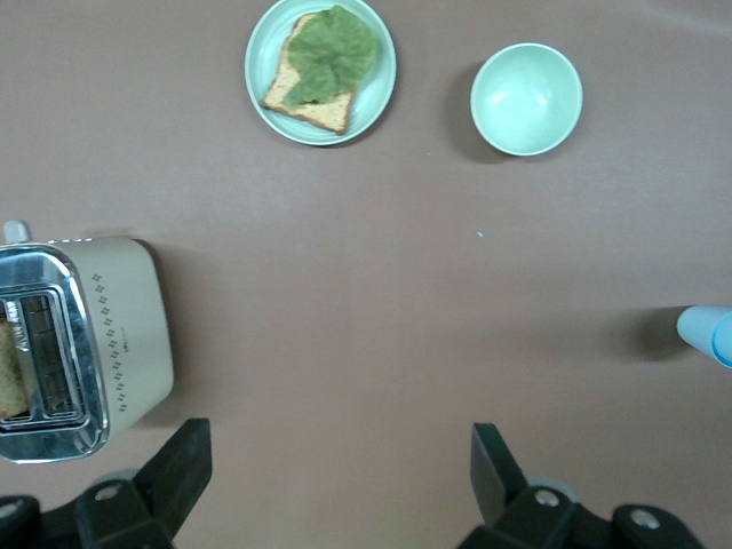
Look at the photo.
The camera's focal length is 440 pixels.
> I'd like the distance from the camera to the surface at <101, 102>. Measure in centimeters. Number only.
62.6
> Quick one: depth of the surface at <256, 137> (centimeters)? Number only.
62.2
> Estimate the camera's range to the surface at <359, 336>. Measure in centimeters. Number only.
65.1
